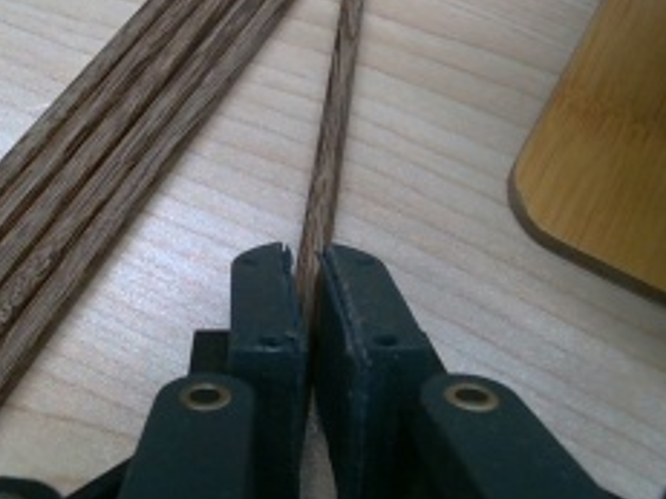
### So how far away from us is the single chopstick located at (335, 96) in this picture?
5.2 in

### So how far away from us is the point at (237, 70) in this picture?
5.3 in

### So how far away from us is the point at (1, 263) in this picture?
4.3 in

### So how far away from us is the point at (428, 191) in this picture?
5.1 in

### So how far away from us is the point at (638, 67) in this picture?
5.5 in

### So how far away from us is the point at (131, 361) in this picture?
4.3 in

